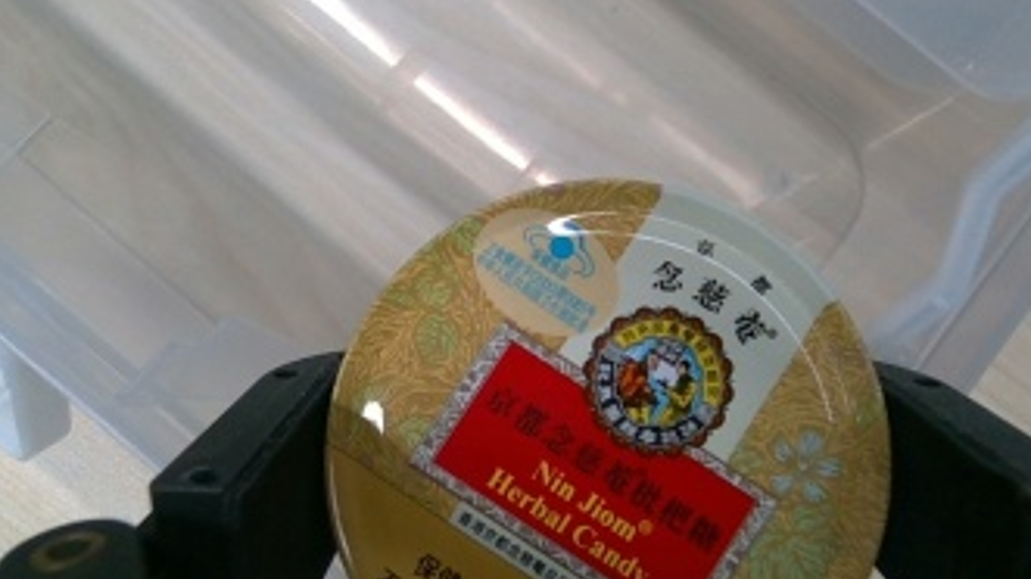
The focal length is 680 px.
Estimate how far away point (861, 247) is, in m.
0.22
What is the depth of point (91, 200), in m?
0.21
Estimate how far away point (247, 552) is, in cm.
6.7
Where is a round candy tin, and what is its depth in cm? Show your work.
Location: (612, 437)
Endpoints: (328, 448), (886, 448)
Apparent size = 886 − 328 = 558 px
Actual size ≈ 6.6 cm
Distance from the camera = focal length × actual size ÷ apparent size = 680 × 6.6 ÷ 558 = 8.0 cm
